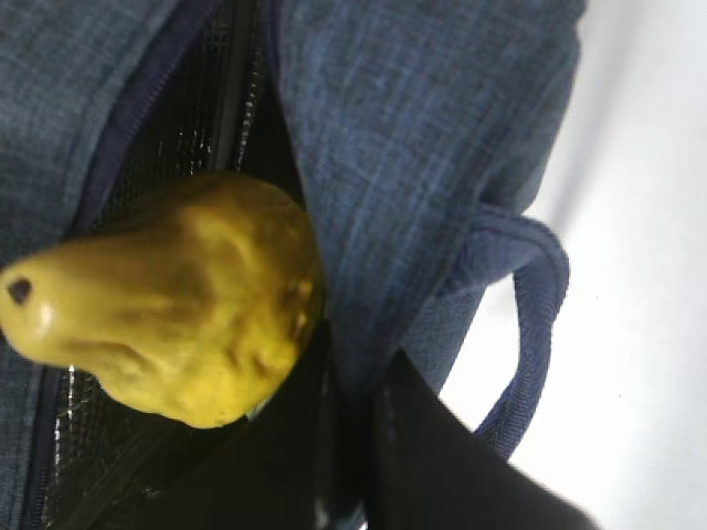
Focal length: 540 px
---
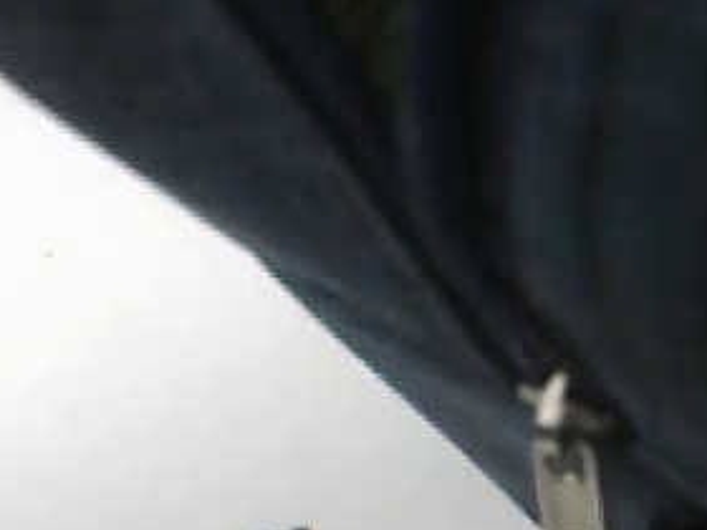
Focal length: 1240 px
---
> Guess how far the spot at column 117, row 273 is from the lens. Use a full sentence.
The spot at column 117, row 273 lies at roughly 0.246 m from the camera.
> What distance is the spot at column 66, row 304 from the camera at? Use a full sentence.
The spot at column 66, row 304 sits 0.245 m from the camera.
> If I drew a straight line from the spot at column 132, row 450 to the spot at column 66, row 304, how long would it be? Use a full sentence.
The spot at column 132, row 450 and the spot at column 66, row 304 sit about 0.038 m from each other.
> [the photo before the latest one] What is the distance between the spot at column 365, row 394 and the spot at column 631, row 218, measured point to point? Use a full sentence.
The distance of the spot at column 365, row 394 from the spot at column 631, row 218 is about 0.217 m.
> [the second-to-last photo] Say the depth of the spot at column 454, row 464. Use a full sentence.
The spot at column 454, row 464 lies at roughly 0.068 m from the camera.
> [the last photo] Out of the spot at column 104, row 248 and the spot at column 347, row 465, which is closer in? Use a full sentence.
Of the spot at column 104, row 248 and the spot at column 347, row 465, the camera is closer to the spot at column 347, row 465.
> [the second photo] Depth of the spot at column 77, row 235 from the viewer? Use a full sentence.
The z-distance from the camera to the spot at column 77, row 235 is 0.255 m.
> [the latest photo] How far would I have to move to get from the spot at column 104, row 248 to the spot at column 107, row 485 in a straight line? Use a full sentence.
The estimated distance from the spot at column 107, row 485 to the spot at column 104, row 248 is 0.053 m.
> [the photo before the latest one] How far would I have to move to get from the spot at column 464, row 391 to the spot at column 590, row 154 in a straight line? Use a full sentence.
A straight line from the spot at column 464, row 391 to the spot at column 590, row 154 would be 0.138 m long.
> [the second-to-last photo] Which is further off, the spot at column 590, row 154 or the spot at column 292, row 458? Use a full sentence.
Of the spot at column 590, row 154 and the spot at column 292, row 458, the more remote from the camera is the spot at column 590, row 154.
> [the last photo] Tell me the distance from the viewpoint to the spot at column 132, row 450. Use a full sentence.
The picture puts the spot at column 132, row 450 at a depth of 0.221 m.
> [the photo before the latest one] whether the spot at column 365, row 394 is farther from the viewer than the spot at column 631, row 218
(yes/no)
no
